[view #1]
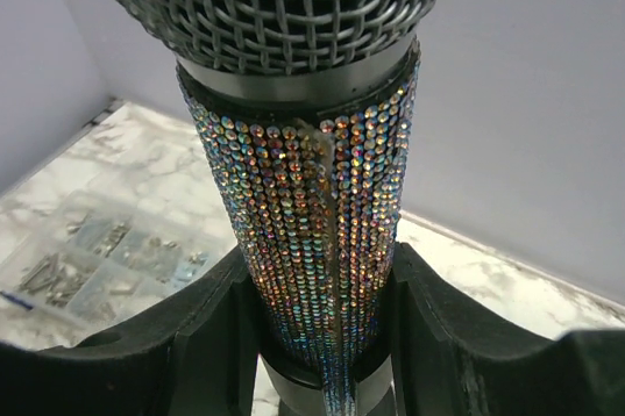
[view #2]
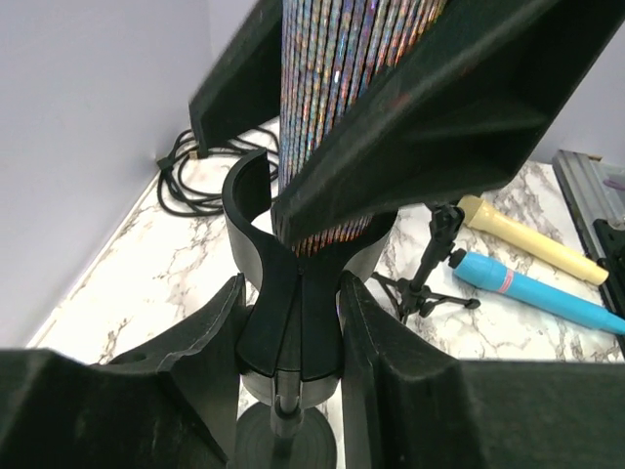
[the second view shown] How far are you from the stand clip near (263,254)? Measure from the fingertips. approx. 2.5cm
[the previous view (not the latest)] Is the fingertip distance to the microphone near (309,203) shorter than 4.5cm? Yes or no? no
